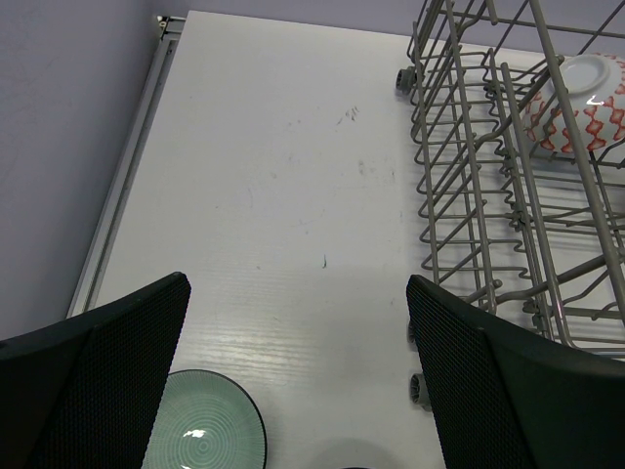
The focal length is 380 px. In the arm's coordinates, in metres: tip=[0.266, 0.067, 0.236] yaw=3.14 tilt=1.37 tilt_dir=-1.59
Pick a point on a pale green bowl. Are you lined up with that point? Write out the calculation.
Pale green bowl: at (209, 425)
Going straight down, the gripper lands at: (284, 372)
Gap right in the image: about -0.061 m
Gap up in the image: about -0.046 m
Image right, in the arm's axes = (cos(yaw), sin(yaw)) = (cos(3.14), sin(3.14)) = (-1.000, 0.002)
Image up, in the arm's axes = (-sin(yaw), cos(yaw)) = (-0.002, -1.000)
Move = gap right * image right + gap up * image up = -0.061 * (-1.000, 0.002) + (-0.046) * (-0.002, -1.000) = (0.061, 0.046) m
New position = tip + move = (0.266, 0.067) + (0.061, 0.046) = (0.327, 0.113) m
Length of the move = sqrt(0.061^2 + 0.046^2) = 0.076 m
Lined up (within 0.02 m)? 0.076 >= 0.02, so no
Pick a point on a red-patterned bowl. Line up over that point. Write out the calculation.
Red-patterned bowl: at (593, 77)
Going straight down, the gripper lands at: (284, 372)
Gap right in the image: about 0.300 m
Gap up in the image: about 0.273 m
Image right, in the arm's axes = (cos(yaw), sin(yaw)) = (cos(3.14), sin(3.14)) = (-1.000, 0.002)
Image up, in the arm's axes = (-sin(yaw), cos(yaw)) = (-0.002, -1.000)
Move = gap right * image right + gap up * image up = 0.300 * (-1.000, 0.002) + 0.273 * (-0.002, -1.000) = (-0.301, -0.272) m
New position = tip + move = (0.266, 0.067) + (-0.301, -0.272) = (-0.035, -0.205) m
Length of the move = sqrt((-0.301)^2 + (-0.272)^2) = 0.406 m
Already lined up (within 0.02 m)? 0.406 >= 0.02, so no
